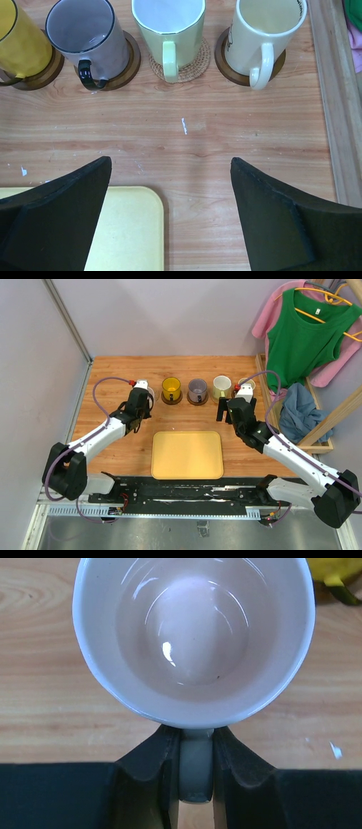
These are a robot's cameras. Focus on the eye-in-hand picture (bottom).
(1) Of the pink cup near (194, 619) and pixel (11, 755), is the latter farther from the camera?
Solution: yes
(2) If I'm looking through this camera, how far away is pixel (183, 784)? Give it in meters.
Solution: 0.109 meters
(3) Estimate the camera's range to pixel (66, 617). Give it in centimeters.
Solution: 26.1 centimeters
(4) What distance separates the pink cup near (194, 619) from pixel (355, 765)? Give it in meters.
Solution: 0.209 meters
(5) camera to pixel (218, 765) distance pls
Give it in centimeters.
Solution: 8.3 centimeters
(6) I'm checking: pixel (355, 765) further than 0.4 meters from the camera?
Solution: no
